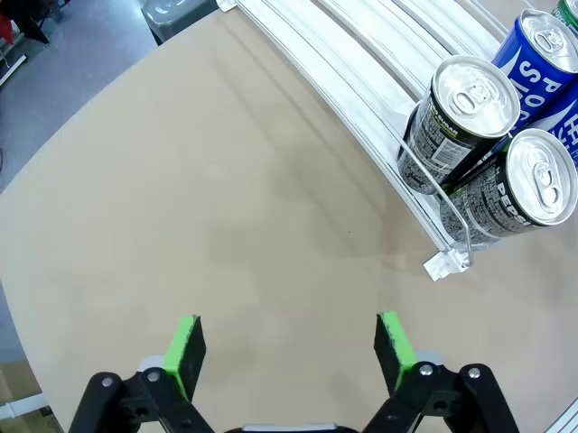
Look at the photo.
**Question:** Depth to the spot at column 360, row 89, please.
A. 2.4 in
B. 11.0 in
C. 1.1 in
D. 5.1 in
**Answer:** B

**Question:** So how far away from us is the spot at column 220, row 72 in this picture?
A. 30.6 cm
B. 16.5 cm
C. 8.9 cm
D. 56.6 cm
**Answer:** A

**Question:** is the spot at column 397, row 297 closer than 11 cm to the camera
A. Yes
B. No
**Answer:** B

